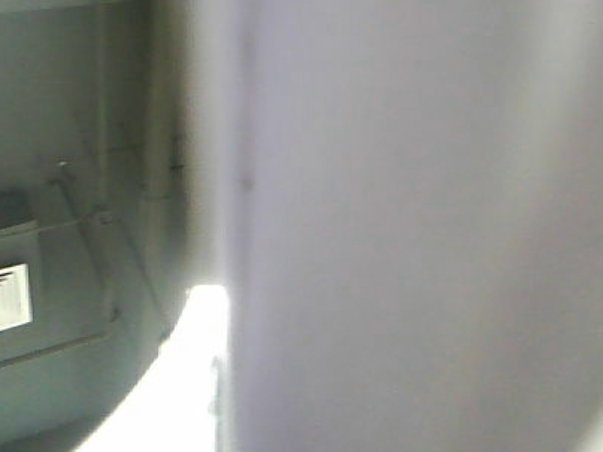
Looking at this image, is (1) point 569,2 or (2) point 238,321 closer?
(1) point 569,2

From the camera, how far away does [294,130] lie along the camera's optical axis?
0.076m

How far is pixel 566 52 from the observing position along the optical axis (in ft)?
0.218

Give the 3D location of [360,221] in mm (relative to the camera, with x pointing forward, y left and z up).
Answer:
(70, -5, 0)

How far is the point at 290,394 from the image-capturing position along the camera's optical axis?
0.085 m

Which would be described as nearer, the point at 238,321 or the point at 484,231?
the point at 484,231

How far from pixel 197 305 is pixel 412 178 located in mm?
55

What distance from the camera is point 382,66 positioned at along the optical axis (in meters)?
0.064

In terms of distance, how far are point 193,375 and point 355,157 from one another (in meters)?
0.035

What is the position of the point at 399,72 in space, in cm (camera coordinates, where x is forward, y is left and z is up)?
(6.3, -0.8, 1.3)

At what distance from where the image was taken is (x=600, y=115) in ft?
0.256

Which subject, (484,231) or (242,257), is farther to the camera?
(242,257)

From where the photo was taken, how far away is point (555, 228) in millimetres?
75

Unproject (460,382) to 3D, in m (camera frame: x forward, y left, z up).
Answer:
(0.076, -0.015, -0.015)

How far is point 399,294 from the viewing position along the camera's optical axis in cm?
6.9

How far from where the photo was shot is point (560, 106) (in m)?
0.068

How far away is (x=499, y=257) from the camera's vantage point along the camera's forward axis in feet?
0.242

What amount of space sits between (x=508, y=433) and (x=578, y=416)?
19.7 cm

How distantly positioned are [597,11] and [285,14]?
0.106 feet
